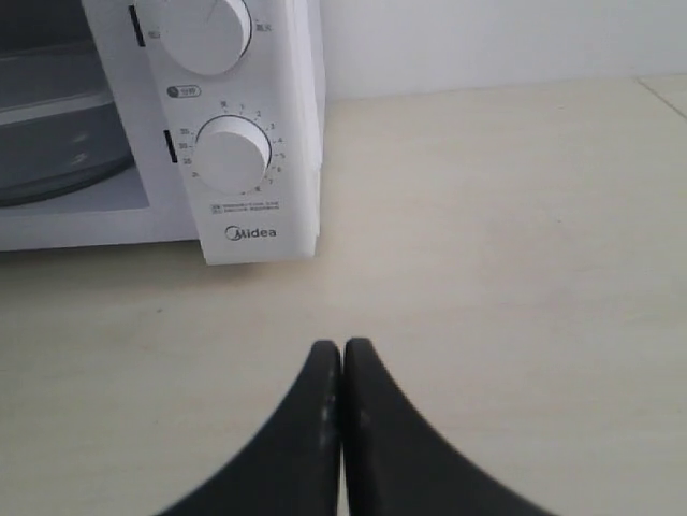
> what is distance of the surface at [212, 285] to the camera
~39.6 centimeters.
> Would the surface at [63, 85] be farther from the viewpoint than the plain white wall @ [483, 44]? Return a boolean.
False
> how far away is the surface at [583, 97] from the camera in this shot
~60.5 centimeters.
> Which is nearest the camera out of the surface at [493, 60] and the surface at [326, 271]?
The surface at [326, 271].
> What's the camera's distance to the surface at [444, 202]?
~45.9 centimeters.
